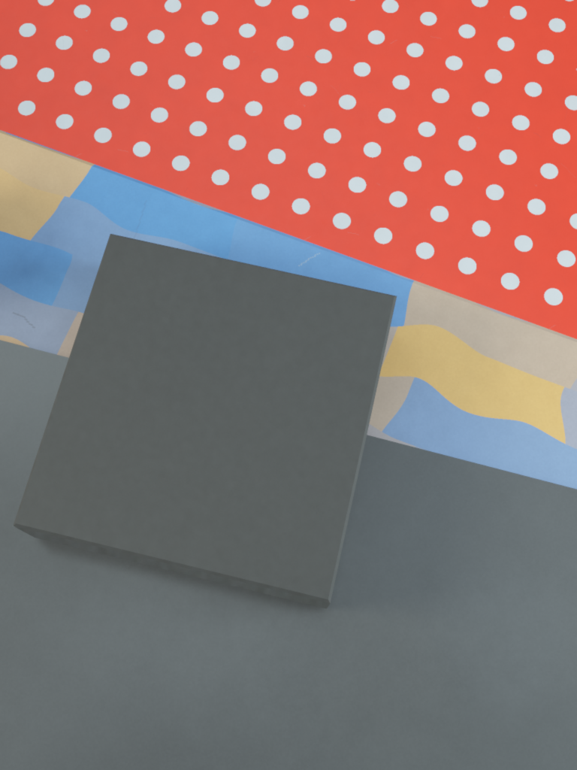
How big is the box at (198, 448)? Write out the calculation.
Physical span ≈ 9.4 cm
Edges: (170, 570), (242, 262)
Span in the image = √((242 - 170)² + (570 - 262)²) = 316 px
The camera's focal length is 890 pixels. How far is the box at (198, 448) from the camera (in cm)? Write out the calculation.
Depth = focal length · physical span / span in the image = 890 · 9.4 / 316 = 26.5 cm
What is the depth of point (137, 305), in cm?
26.9
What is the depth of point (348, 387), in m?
0.26
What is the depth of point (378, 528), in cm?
27.2
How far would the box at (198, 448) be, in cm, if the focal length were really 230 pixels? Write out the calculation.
Depth = focal length · physical span / span in the image = 230 · 9.4 / 316 = 6.8 cm
